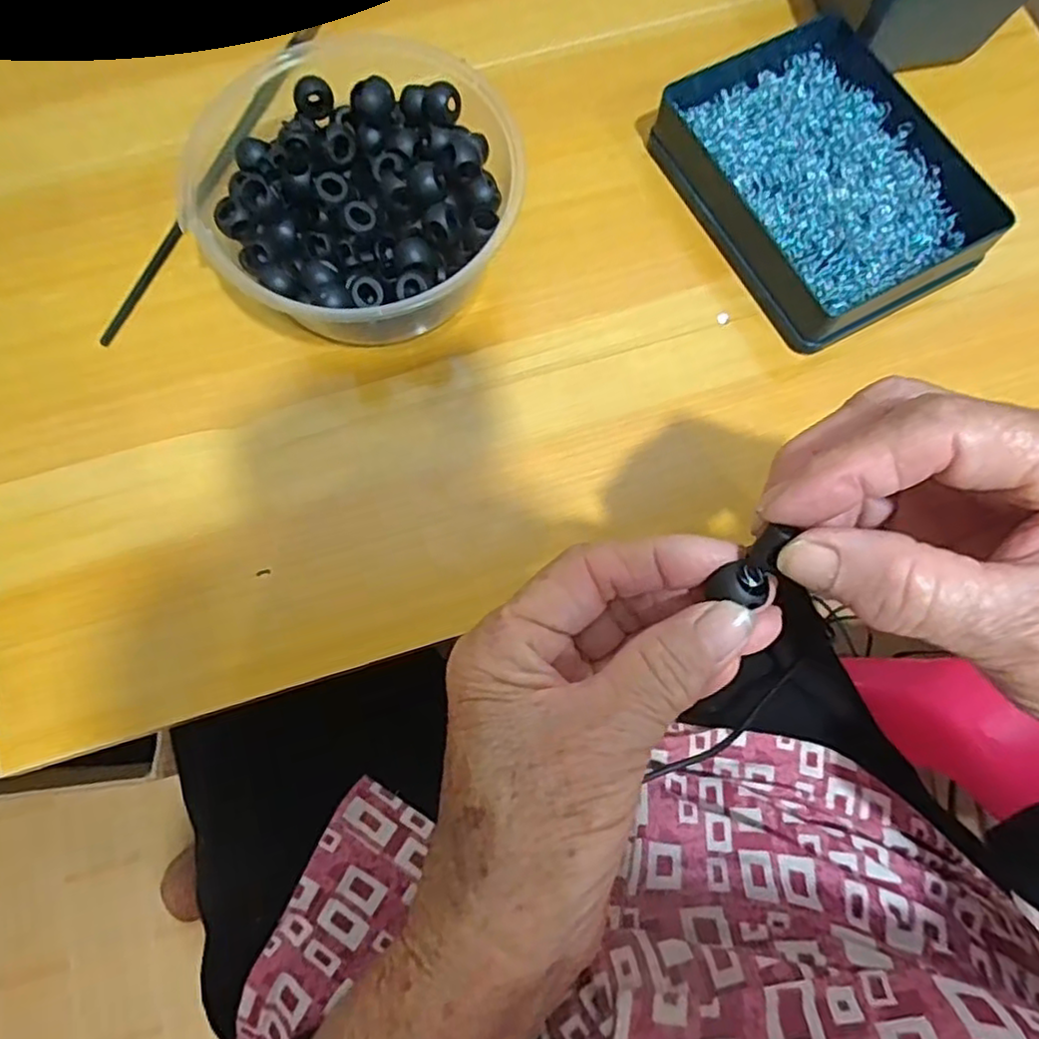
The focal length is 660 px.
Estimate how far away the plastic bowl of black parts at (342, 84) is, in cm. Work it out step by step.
Opposite edges: (179, 191), (524, 189)
True size ~ 16.2 cm
Size in the image = sqrt((524 - 179)**2 + (191 - 189)**2) = 345 px
Depth = focal length * true size / size in the image = 660 * 16.2 / 345 = 31.0 cm
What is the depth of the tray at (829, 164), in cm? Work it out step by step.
Opposite edges: (739, 52), (917, 300)
True size ~ 15.1 cm
Size in the image = sqrt((917 - 739)**2 + (300 - 52)**2) = 305 px
Depth = focal length * true size / size in the image = 660 * 15.1 / 305 = 32.7 cm
